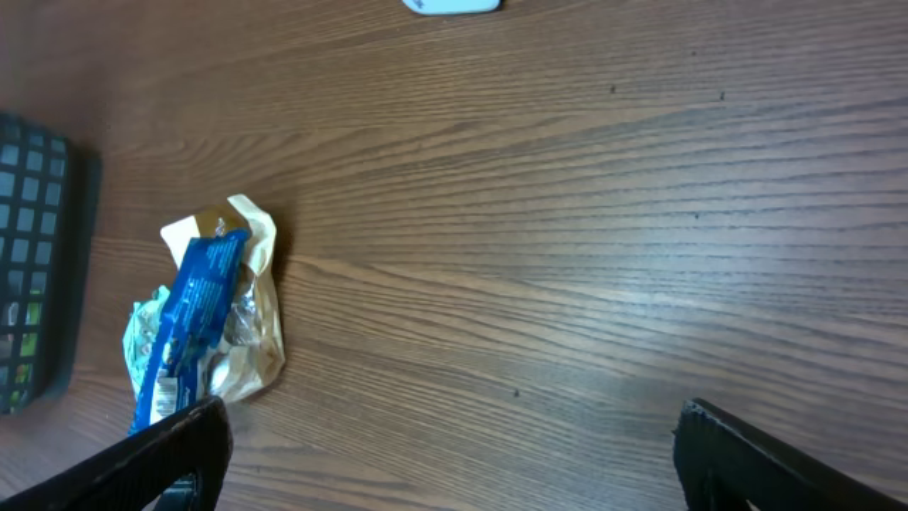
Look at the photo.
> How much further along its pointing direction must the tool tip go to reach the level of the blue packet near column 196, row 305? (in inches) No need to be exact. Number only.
10
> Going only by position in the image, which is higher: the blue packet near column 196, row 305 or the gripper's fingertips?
the blue packet near column 196, row 305
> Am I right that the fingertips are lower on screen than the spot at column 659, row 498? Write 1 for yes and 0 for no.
0
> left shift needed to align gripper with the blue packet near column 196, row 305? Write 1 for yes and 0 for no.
1
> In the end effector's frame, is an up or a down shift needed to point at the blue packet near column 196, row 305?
down
